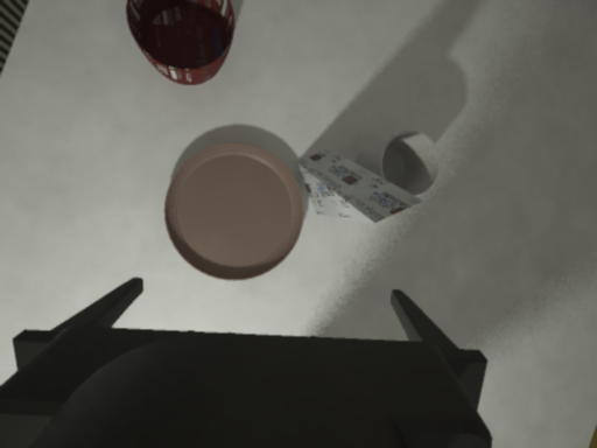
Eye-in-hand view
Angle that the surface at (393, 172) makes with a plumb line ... 90°
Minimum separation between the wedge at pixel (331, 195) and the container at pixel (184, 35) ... 13.9 cm
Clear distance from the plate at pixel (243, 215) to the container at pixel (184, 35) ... 7.2 cm
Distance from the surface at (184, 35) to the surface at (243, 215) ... 21.8 cm
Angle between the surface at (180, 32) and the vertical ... 90°
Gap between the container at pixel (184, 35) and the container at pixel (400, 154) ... 19.4 cm
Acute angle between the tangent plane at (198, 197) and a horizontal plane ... 0°
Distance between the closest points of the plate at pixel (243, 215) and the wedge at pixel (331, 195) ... 1.2 cm
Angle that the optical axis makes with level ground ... 77°
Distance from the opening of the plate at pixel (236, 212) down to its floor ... 1.5 cm
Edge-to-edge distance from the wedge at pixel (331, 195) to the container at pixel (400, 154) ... 1.8 cm
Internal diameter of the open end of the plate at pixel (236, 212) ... 16.1 cm
